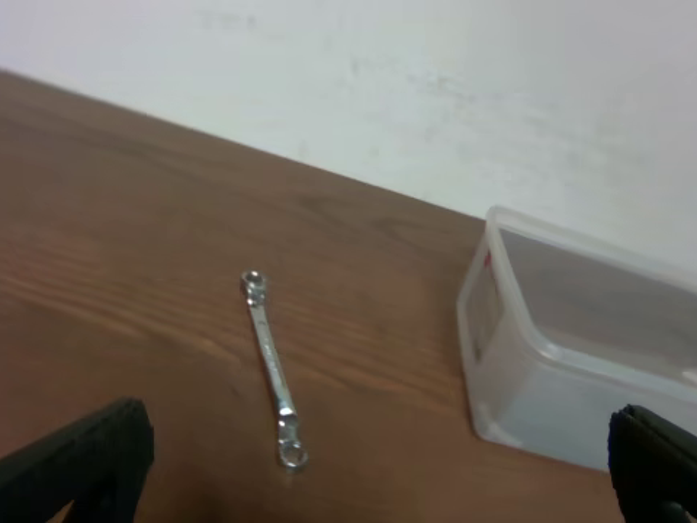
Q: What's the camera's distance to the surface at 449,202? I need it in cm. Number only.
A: 59.8
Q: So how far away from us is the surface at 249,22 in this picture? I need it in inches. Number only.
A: 20.3
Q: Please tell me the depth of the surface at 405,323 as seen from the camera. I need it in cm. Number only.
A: 39.9
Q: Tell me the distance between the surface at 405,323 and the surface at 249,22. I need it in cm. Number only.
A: 36.7
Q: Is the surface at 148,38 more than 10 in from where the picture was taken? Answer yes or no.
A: Yes.
